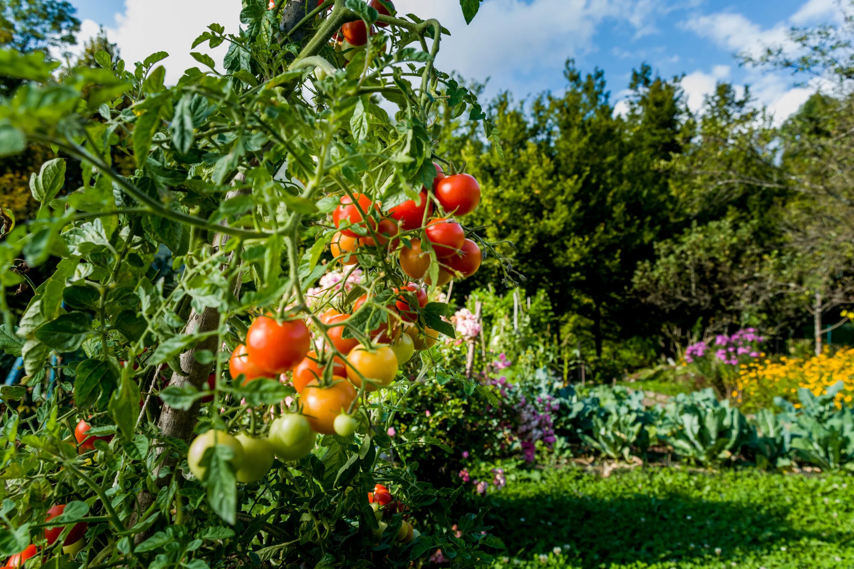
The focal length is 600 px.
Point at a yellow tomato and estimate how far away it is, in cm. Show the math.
Pixel: (371, 367)
Edges: (347, 365), (396, 367)
Apparent size = √((396 - 347)² + (367 - 365)²) = 49 px
Physical size ≈ 5.4 cm
Distance = focal length × physical size / apparent size = 600 × 5.4 / 49 = 66.1 cm
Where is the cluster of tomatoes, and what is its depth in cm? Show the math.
Pixel: (411, 222)
Edges: (334, 236), (462, 227)
Apparent size = √((462 - 334)² + (236 - 227)²) = 128 px
Physical size ≈ 16.3 cm
Distance = focal length × physical size / apparent size = 600 × 16.3 / 128 = 76.4 cm
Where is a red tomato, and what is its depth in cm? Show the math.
Pixel: (277, 344)
Edges: (246, 348), (311, 340)
Apparent size = √((311 - 246)² + (348 - 340)²) = 65 px
Physical size ≈ 6.5 cm
Distance = focal length × physical size / apparent size = 600 × 6.5 / 65 = 60.0 cm
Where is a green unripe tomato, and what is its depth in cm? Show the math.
Pixel: (210, 443)
Edges: (187, 457), (239, 443)
Apparent size = √((239 - 187)² + (457 - 443)²) = 54 px
Physical size ≈ 5.0 cm
Distance = focal length × physical size / apparent size = 600 × 5.0 / 54 = 55.6 cm
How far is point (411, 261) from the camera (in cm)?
75.2
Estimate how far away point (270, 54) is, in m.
0.917
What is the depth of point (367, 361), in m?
0.649
